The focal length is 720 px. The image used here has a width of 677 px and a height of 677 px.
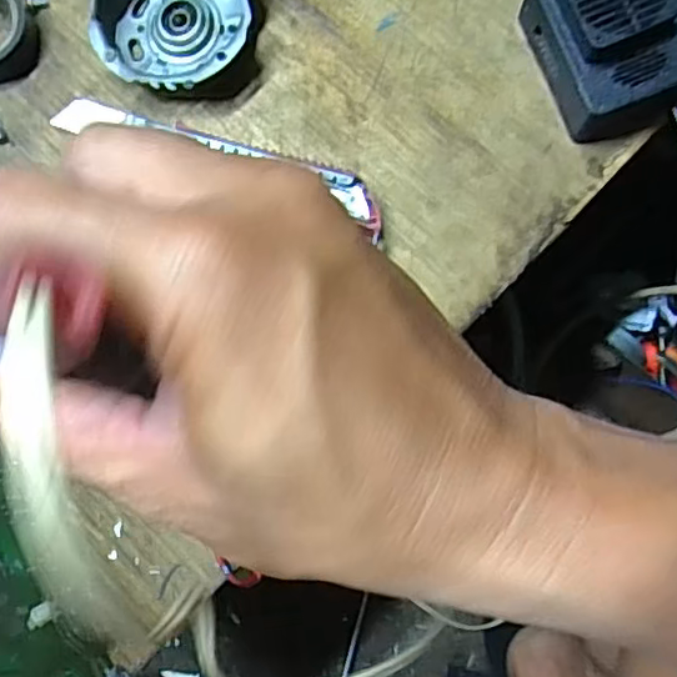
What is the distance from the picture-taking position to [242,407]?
0.420ft

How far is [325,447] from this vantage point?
5.15 inches

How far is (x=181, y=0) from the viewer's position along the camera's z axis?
38.8 centimetres

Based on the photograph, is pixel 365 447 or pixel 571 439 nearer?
pixel 365 447

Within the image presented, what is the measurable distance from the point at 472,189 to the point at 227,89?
14.0 centimetres

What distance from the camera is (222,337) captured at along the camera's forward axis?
0.417ft

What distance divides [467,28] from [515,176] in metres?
0.081

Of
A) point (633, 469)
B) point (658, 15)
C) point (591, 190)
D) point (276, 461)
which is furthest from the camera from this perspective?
point (591, 190)

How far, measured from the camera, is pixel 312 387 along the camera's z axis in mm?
130

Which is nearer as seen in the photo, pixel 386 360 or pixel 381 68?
pixel 386 360

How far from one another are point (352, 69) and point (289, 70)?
33 millimetres

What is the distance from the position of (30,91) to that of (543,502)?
1.209 ft

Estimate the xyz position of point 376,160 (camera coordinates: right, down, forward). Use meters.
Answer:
(0.018, -0.091, 0.387)

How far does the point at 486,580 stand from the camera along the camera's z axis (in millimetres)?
144

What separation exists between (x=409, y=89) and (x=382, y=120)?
2.1 centimetres

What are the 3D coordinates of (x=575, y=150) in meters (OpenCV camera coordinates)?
(0.115, -0.092, 0.385)

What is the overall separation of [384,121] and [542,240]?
0.101 metres

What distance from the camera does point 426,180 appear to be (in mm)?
386

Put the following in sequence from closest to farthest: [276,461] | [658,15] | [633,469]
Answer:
[276,461] → [633,469] → [658,15]

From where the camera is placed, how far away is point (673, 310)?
0.601 metres

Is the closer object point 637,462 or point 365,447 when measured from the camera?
point 365,447

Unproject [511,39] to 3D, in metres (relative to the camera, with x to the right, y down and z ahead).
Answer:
(0.085, -0.150, 0.394)

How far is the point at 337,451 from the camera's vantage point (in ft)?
0.432
